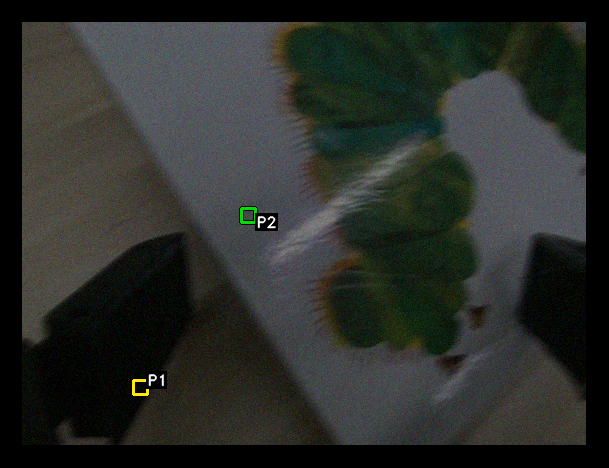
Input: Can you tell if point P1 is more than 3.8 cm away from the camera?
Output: Yep
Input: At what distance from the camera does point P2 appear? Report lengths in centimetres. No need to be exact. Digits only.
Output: 8
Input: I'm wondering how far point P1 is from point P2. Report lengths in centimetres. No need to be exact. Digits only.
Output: 4
